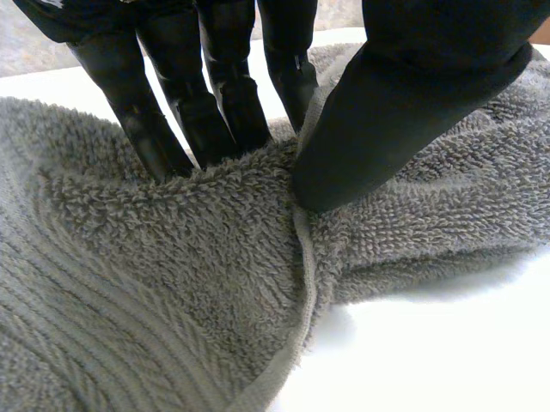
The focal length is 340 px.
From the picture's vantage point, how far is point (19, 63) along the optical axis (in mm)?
568

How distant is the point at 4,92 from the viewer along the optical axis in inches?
18.78

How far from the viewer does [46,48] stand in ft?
1.899

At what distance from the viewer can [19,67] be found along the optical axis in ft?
1.869
